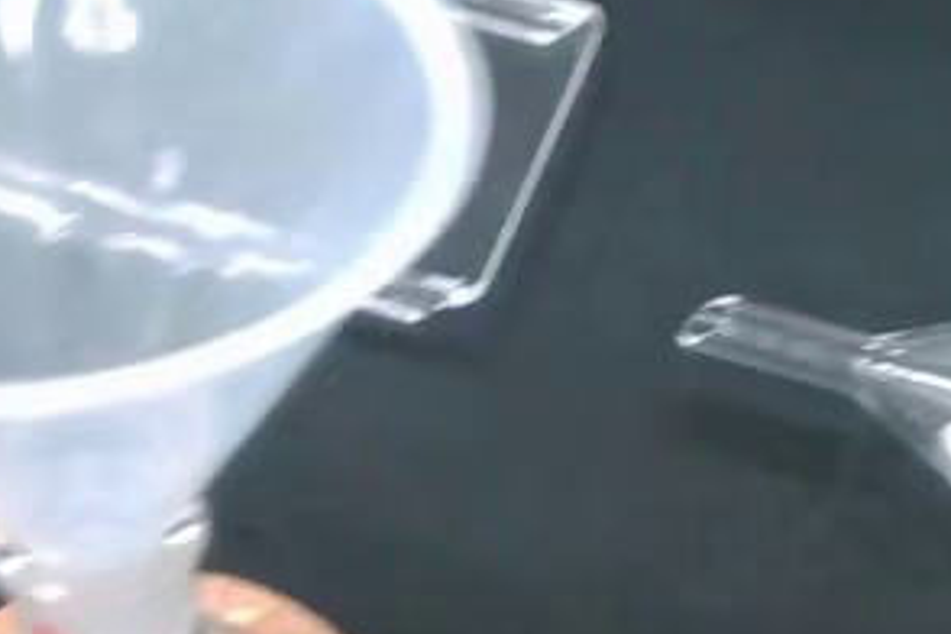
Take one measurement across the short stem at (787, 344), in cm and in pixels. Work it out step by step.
True span ≈ 3.5 cm
Edges: (690, 317), (858, 365)
Span in pixels = √((858 - 690)² + (365 - 317)²) = 175 px
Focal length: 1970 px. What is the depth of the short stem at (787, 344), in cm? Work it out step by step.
Distance from the camera = focal length · true span / span in pixels = 1970 · 3.5 / 175 = 39.4 cm
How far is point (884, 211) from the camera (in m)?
0.419
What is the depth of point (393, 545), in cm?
35.8
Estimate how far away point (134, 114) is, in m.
0.242
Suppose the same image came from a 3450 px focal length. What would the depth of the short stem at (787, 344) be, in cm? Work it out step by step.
Distance from the camera = focal length · true span / span in pixels = 3450 · 3.5 / 175 = 69.0 cm
